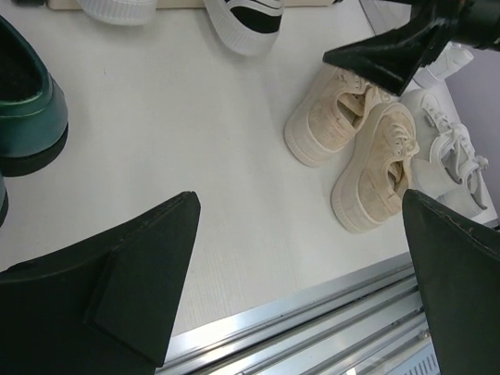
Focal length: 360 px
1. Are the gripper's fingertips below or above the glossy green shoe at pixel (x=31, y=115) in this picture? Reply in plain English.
The gripper's fingertips appear below the glossy green shoe at pixel (x=31, y=115) in the picture.
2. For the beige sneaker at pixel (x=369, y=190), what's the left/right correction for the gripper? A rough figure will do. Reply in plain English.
The arm's lateral step to align the jaws with the beige sneaker at pixel (x=369, y=190) is 91 mm to the right.
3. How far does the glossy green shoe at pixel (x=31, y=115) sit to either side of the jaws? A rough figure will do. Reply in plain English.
I need to move sideways to line up with the glossy green shoe at pixel (x=31, y=115), and the move is 181 mm to the left.
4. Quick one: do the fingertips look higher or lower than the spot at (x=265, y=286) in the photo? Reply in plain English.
In the photo, the fingertips appear higher than the spot at (x=265, y=286).
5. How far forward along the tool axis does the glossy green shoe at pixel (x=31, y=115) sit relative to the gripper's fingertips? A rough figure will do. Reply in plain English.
Along the tool axis, the glossy green shoe at pixel (x=31, y=115) sits beyond the tool tip by 91 mm.
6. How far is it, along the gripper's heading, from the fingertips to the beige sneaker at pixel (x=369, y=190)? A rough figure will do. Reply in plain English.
Projected onto the approach axis, the distance from the fingertips to the beige sneaker at pixel (x=369, y=190) comes to 186 mm.
